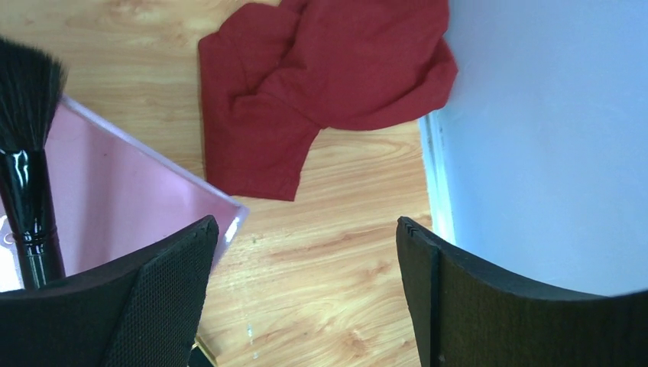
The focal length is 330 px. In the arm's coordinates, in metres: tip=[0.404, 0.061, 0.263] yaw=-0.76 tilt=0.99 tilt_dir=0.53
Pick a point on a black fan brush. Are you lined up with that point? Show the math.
Black fan brush: pixel (32, 72)
Spot straight below the gripper: (231, 210)
Error right in the picture ≈ -0.103 m
Error up in the picture ≈ 0.054 m
Picture right, in the arm's axes = (cos(yaw), sin(yaw)) = (cos(-0.76), sin(-0.76)) = (0.725, -0.689)
Picture up, in the arm's axes = (-sin(yaw), cos(yaw)) = (0.689, 0.725)
Move = error right · picture right + error up · picture up = -0.103 · (0.725, -0.689) + 0.054 · (0.689, 0.725) = (-0.037, 0.110) m
Goal = tip + move = (0.404, 0.061) + (-0.037, 0.110) = (0.367, 0.171) m
Distance to move = √((-0.037)² + 0.110²) = 0.116 m
Lined up (within 0.02 m)? 0.116 ≥ 0.02, so no
